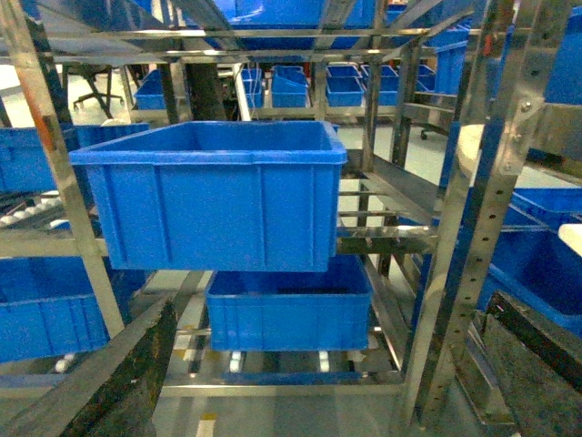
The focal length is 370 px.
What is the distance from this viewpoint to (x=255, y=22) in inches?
33.70

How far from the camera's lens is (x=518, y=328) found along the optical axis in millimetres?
88

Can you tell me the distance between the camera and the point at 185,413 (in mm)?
1081

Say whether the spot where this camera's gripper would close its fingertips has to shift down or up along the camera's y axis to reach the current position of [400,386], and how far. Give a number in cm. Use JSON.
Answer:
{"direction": "down", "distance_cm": 36.1}

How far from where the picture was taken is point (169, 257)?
0.509 metres

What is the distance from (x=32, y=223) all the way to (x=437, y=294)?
0.875 metres

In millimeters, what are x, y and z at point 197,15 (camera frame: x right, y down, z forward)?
(-175, -361, 630)

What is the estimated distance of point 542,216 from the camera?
4.216ft

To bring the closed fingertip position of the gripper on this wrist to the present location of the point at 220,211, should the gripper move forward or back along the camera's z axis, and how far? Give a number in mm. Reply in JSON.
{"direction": "forward", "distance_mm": 384}

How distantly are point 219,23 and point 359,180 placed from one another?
690 mm

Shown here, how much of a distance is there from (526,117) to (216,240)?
523 mm

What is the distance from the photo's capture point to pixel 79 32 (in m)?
0.728

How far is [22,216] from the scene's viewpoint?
784 millimetres

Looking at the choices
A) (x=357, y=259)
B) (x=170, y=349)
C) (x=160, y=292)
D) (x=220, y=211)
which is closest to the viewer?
(x=170, y=349)

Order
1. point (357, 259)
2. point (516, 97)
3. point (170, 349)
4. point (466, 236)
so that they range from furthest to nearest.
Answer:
point (357, 259) > point (466, 236) > point (516, 97) > point (170, 349)

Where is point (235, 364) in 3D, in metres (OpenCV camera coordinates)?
(-0.162, 0.344, 0.916)

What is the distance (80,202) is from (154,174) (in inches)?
9.58

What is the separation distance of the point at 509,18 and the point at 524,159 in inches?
9.04

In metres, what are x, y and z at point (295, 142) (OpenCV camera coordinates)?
(-0.012, -0.206, 0.906)

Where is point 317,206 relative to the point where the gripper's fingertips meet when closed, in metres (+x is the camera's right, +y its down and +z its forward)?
(0.014, -0.049, 0.379)

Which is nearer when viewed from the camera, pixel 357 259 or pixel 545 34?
pixel 545 34

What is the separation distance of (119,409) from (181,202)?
0.430 m

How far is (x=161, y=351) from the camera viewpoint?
0.089 m

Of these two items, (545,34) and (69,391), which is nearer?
(69,391)

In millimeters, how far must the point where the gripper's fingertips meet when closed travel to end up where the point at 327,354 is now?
909

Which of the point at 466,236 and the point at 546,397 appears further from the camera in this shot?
the point at 466,236

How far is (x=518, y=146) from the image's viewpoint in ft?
2.020
